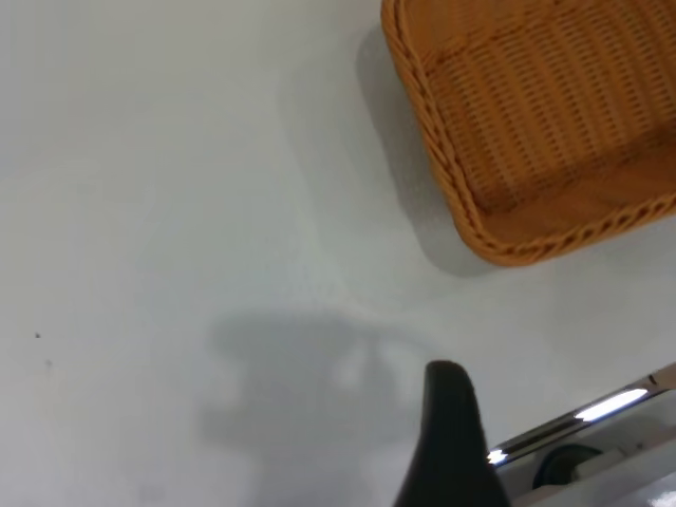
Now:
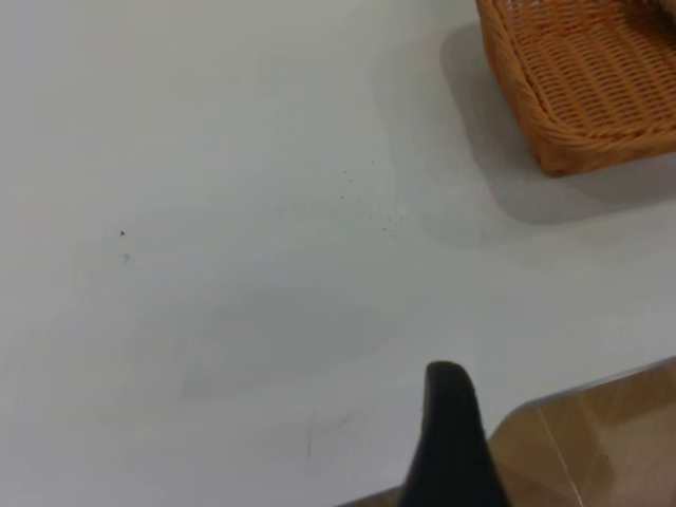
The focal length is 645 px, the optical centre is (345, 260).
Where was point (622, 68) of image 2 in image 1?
[552, 89]
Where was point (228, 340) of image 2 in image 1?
[171, 442]
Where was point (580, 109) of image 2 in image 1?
[507, 149]
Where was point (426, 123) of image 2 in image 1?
[346, 162]
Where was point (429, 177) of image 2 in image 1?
[354, 232]
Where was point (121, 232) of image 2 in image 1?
[37, 336]
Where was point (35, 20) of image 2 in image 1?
out of view
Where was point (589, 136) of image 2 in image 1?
[517, 253]
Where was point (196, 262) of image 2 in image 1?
[123, 360]
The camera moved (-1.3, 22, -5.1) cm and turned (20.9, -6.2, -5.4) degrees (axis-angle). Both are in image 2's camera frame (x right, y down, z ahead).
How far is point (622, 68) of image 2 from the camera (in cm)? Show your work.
Same point in image 1: (552, 89)
Lens distortion: small
With the camera's turn undone = (552, 89) rotated by (-20.9, 6.2, 5.4) degrees = (631, 350)
Shift in y = 350 - 68 = 282 px
Pixels from centre = 350 - 260 = 90 px
Depth = (focal length · move down - pixels from centre · move ahead) / shift = (645 · 22 - 90 · (-5.1)) / 282 = (14190 - (-459)) / 282 = 14649 / 282 = 51.9 cm
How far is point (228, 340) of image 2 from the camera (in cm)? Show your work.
Same point in image 1: (171, 442)
Lens distortion: small
With the camera's turn undone = (171, 442) rotated by (-20.9, 6.2, 5.4) degrees = (188, 711)
Shift in y = 711 - 340 = 371 px
Pixels from centre = 711 - 260 = 451 px
Depth = (focal length · move down - pixels from centre · move ahead) / shift = (645 · 22 - 451 · (-5.1)) / 371 = (14190 - (-2300.1)) / 371 = 16490.1 / 371 = 44.4 cm
